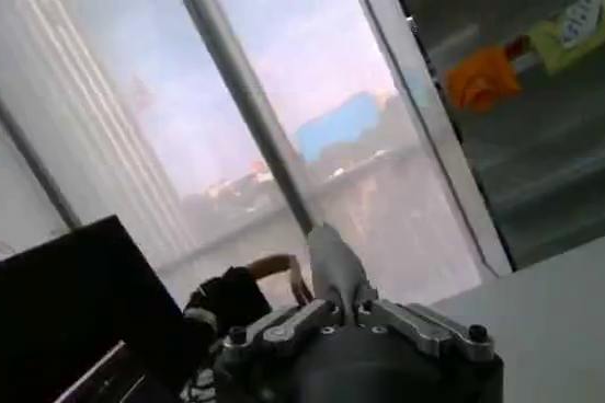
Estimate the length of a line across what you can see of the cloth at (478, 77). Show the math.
Physical span ≈ 15.4 cm
Edge pixels: (468, 58), (493, 104)
Span in pixels = sqrt((493 - 468)^2 + (104 - 58)^2) = 52 px
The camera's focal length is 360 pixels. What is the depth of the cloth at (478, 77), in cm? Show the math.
Depth = focal length * physical span / span in pixels = 360 * 15.4 / 52 = 106.6 cm
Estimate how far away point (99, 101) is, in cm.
186.6
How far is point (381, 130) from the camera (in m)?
1.69
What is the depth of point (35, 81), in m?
1.88
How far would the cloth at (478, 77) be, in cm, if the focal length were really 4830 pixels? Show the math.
Depth = focal length * physical span / span in pixels = 4830 * 15.4 / 52 = 1430.4 cm
